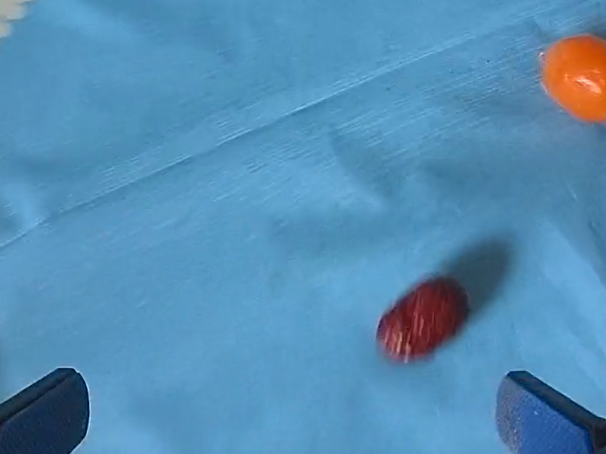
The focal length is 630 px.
(1) length the dark red fruit at <429, 314> please
Solution: Roughly 3.3 cm
(2) How far is the orange fruit at <588, 74> from me, looking through this camera?
Solution: Roughly 22.4 cm
(3) Measure the width of the dark red fruit at <429, 314> from the image.
Solution: Roughly 2.0 cm
(4) Which lies at a shorter distance from the camera: the dark red fruit at <429, 314> or the blue sheet at <209, 151>?
Solution: The dark red fruit
